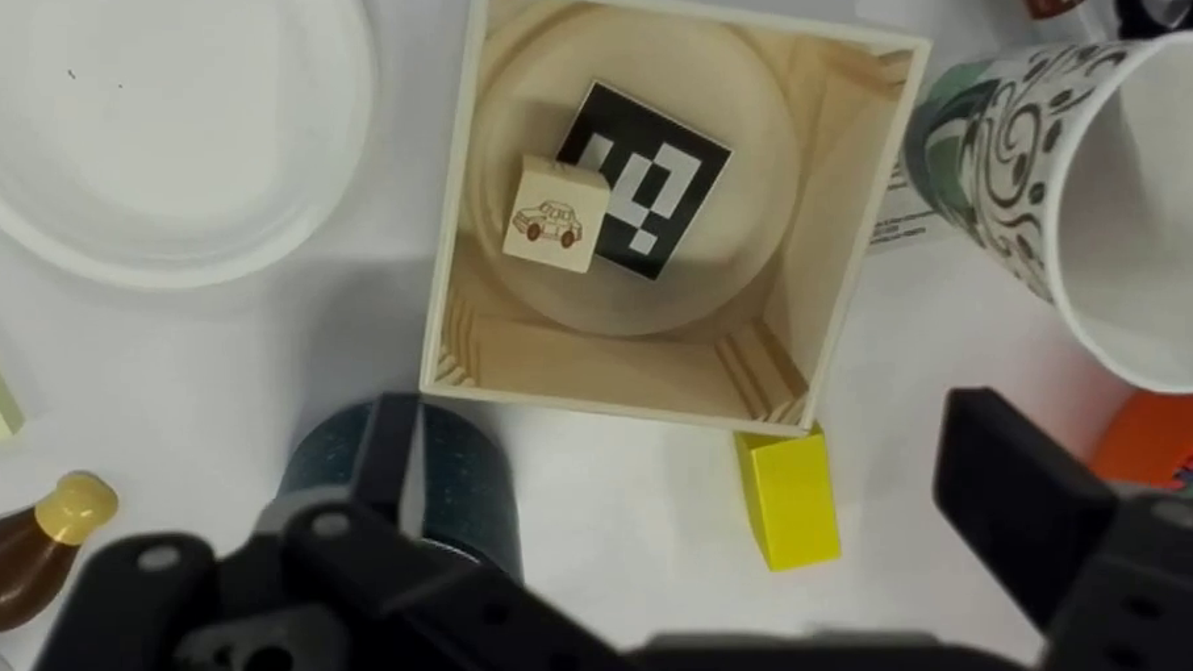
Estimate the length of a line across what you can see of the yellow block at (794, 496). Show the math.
True size ≈ 3.4 cm
Edges: (745, 504), (832, 490)
Apparent size = sqrt((832 - 745)^2 + (504 - 490)^2) = 88 px
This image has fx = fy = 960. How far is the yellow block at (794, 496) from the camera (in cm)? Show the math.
Depth = focal length * true size / apparent size = 960 * 3.4 / 88 = 37.1 cm
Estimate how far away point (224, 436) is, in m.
0.385
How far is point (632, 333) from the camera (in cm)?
36.3
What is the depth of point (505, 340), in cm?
34.6
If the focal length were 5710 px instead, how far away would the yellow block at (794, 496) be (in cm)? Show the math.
Depth = focal length * true size / apparent size = 5710 * 3.4 / 88 = 220.6 cm
